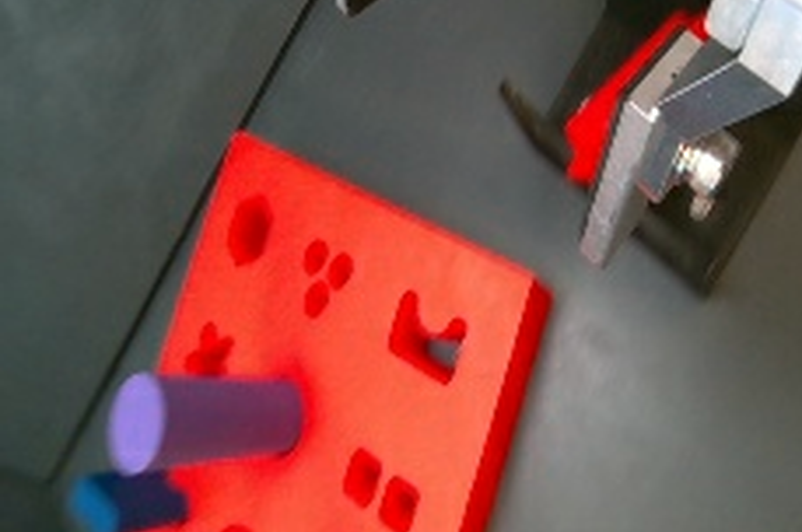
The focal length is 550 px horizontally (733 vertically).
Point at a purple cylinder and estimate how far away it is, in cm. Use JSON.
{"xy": [155, 421], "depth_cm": 23.7}
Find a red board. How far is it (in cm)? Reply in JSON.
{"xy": [376, 523], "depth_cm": 29.4}
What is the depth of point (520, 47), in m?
0.364
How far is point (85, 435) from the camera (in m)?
0.464
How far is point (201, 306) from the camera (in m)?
0.371
